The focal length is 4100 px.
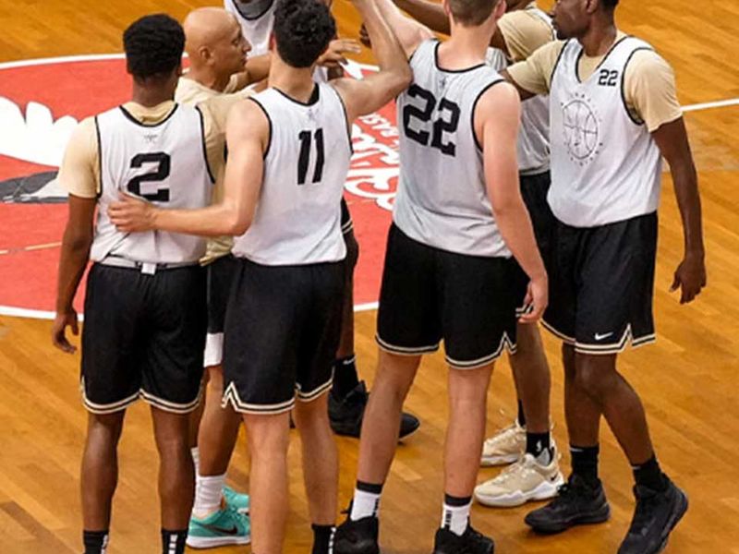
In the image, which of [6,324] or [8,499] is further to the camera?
[6,324]

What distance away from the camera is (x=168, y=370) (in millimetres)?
13000

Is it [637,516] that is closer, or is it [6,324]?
[637,516]

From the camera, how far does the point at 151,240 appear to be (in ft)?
42.0

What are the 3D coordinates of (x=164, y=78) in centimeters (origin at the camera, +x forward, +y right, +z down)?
(1258, -63, -61)

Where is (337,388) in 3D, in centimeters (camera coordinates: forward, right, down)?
(1625, -13, 44)

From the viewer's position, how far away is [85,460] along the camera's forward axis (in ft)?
43.4

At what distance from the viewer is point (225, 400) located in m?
13.0

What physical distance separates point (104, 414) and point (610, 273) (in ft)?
6.13

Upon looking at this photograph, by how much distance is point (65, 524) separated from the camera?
14539 millimetres

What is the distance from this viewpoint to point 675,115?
13320 millimetres

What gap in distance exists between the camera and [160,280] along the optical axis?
12844 millimetres

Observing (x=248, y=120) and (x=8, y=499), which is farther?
(x=8, y=499)

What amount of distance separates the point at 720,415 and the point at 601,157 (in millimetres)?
2942

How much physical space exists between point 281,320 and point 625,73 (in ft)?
4.91

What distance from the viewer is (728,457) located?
15.8 m

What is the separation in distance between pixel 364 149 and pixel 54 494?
23.6 feet

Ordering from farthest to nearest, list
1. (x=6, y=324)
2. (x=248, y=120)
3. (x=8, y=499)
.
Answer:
(x=6, y=324), (x=8, y=499), (x=248, y=120)

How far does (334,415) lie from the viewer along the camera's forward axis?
1617 centimetres

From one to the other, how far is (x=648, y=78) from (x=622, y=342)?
3.38 feet

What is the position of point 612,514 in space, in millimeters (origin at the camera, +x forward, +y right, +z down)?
(14969, 888, 868)

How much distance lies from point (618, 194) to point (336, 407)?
2.71 metres

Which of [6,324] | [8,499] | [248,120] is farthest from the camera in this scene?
[6,324]
